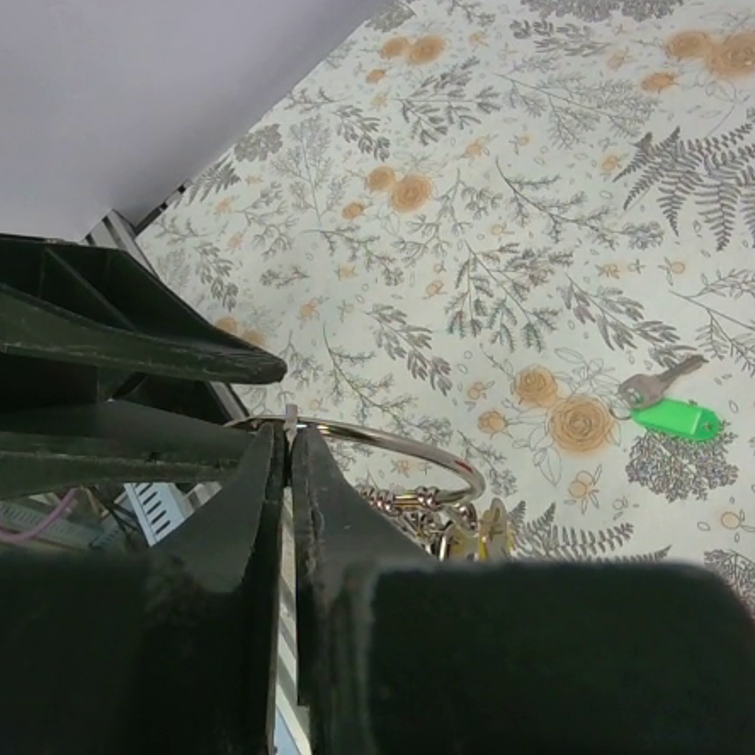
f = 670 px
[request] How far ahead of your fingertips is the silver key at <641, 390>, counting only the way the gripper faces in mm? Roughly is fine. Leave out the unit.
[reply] 170
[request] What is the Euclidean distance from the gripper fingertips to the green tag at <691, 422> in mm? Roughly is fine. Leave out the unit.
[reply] 342
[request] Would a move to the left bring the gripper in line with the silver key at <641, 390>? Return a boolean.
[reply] False
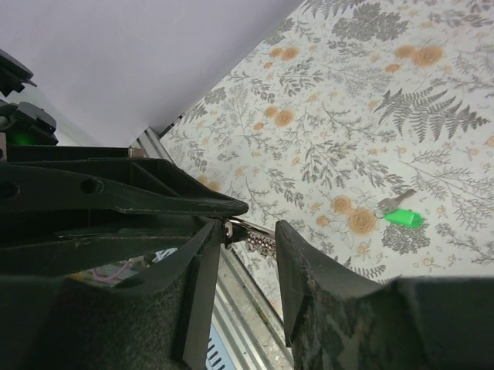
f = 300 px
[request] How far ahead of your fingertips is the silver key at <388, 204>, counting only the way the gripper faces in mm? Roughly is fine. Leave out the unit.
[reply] 176
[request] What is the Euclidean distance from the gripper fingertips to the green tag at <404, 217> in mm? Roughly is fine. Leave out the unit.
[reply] 334
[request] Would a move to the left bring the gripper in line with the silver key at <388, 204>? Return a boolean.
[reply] False
